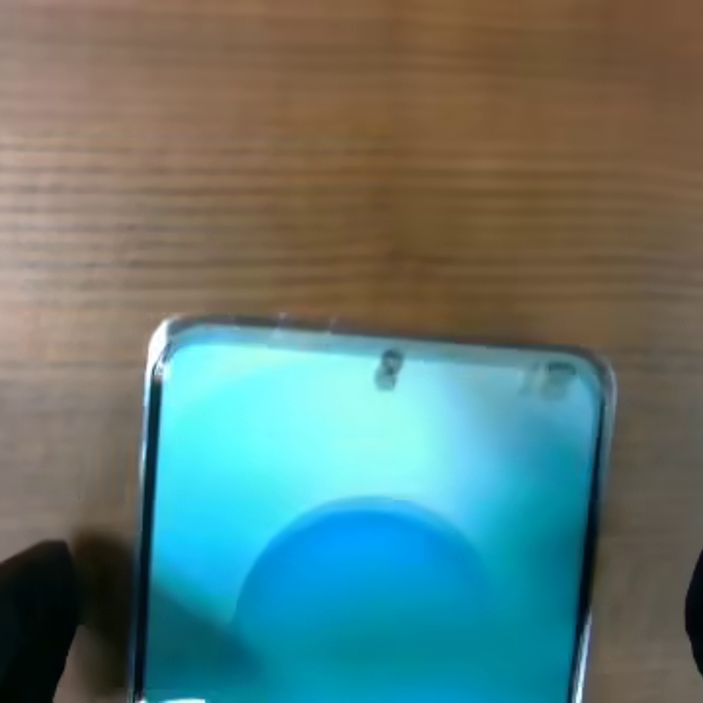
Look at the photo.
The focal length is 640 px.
In the gripper's frame of reference, is the phone @ (x=377, y=528) up or down from the jaws' axis, and how much? In centimeters, please.
Answer: 0.3 cm up relative to the gripper axis.
What's the depth to the phone @ (x=377, y=528)? In centimeters, please.
Answer: The camera is 10.1 cm from the phone @ (x=377, y=528).
